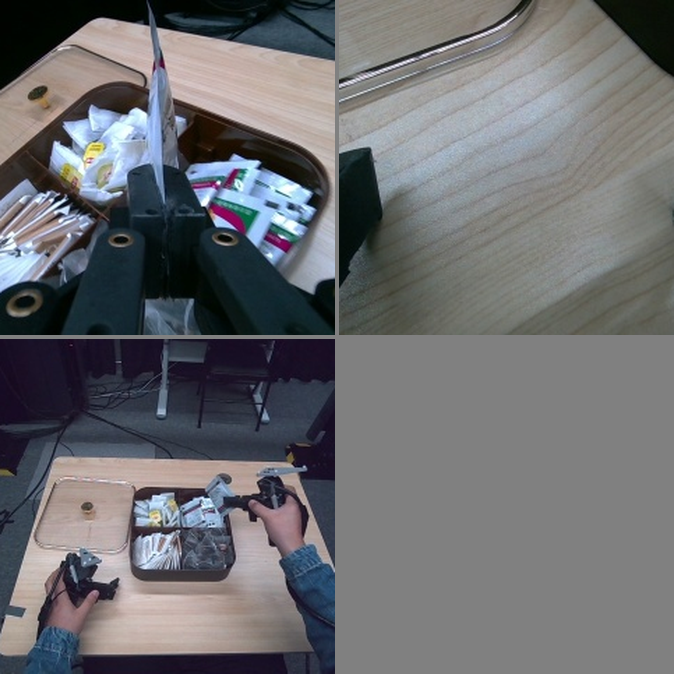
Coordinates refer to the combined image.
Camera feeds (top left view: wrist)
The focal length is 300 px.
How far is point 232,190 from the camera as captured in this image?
0.791ft

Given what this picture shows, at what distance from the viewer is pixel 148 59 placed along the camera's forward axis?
18.16 inches

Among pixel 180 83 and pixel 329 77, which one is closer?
pixel 329 77

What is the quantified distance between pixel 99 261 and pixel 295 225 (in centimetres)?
18.6

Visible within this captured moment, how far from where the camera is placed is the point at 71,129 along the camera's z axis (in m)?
0.316

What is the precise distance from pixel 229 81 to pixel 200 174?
0.174 m

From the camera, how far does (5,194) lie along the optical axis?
0.289 meters

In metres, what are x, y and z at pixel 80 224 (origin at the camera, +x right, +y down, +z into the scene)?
(-0.070, 0.045, 0.237)

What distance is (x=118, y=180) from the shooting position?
26.3 centimetres

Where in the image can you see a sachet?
(158, 110)

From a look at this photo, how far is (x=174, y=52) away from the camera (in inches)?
18.01

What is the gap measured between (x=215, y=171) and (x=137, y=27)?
379mm

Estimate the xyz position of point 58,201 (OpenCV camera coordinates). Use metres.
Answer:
(-0.104, 0.032, 0.277)

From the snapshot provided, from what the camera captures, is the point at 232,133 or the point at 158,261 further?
the point at 232,133

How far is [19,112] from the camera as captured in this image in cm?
44.6

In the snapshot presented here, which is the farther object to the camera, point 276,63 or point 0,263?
point 276,63

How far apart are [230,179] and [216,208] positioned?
28 mm

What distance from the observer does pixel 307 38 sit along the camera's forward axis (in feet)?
4.751
